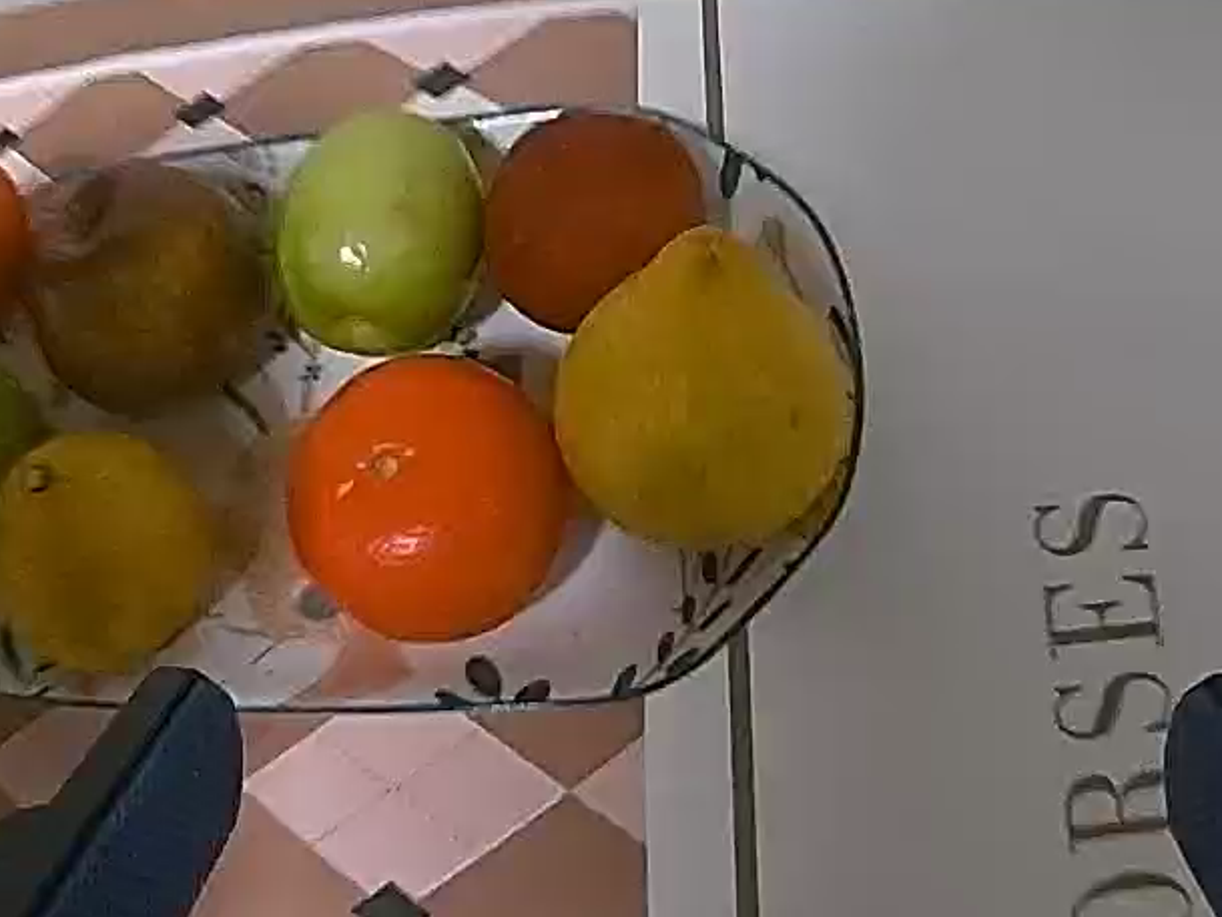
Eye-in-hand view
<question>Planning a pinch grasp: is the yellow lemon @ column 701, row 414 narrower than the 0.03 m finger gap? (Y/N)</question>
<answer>N</answer>
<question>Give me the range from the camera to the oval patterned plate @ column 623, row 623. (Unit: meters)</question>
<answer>It's about 0.278 m away.</answer>
